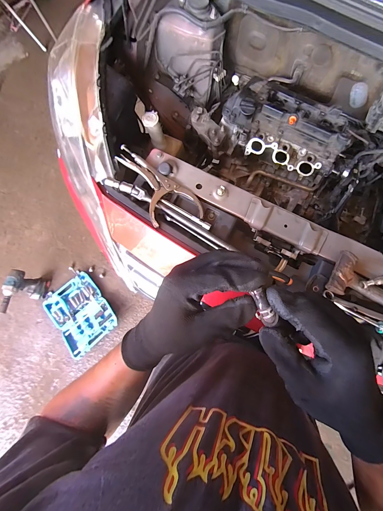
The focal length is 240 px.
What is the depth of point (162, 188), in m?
0.552
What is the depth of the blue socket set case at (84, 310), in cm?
131.7
